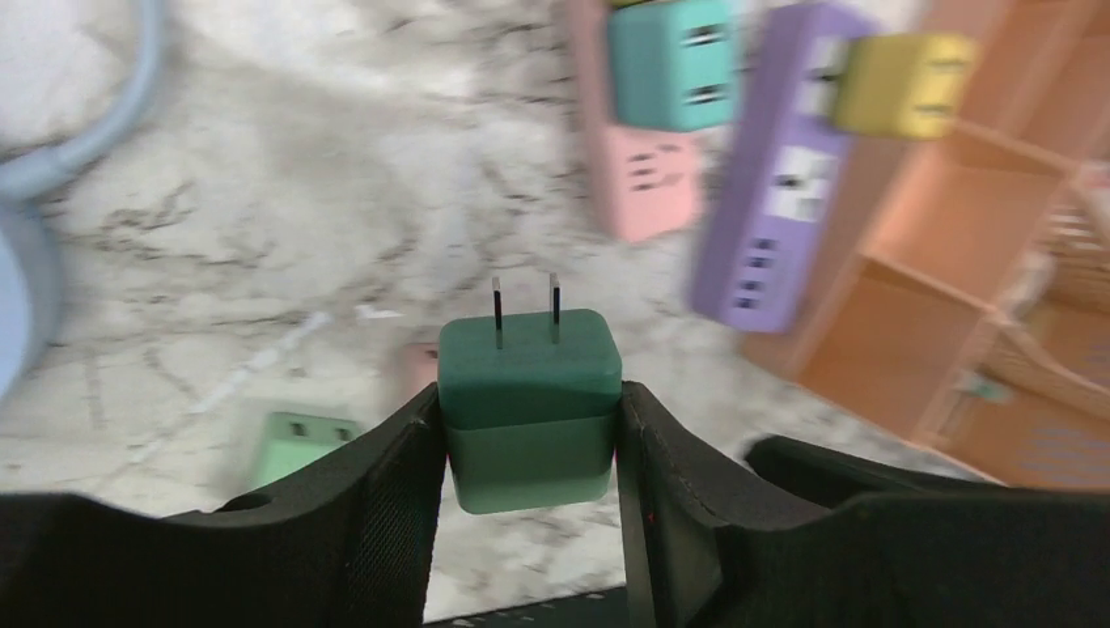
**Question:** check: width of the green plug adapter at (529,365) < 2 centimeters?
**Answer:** no

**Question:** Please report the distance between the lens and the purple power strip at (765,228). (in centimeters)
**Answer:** It's about 28.0 centimeters away.

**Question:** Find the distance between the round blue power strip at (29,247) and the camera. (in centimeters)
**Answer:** Somewhere near 16.4 centimeters.

